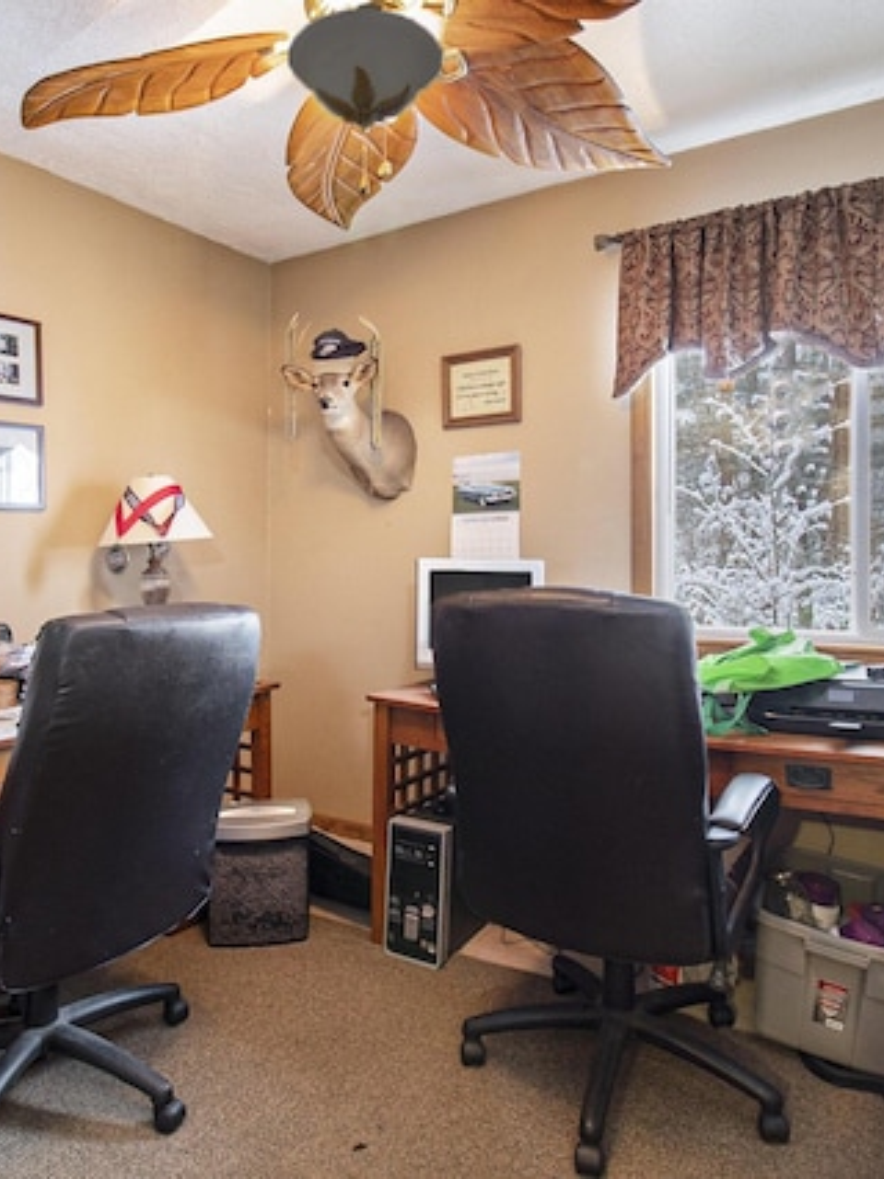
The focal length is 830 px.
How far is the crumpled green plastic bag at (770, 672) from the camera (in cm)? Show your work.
Endpoints: (704, 730), (837, 659)
Real size ≈ 36.5 cm
Size in the image = sqrt((837 - 704)^2 + (730 - 659)^2) = 151 px
Distance from the camera = focal length * real size / size in the image = 830 * 36.5 / 151 = 200.6 cm
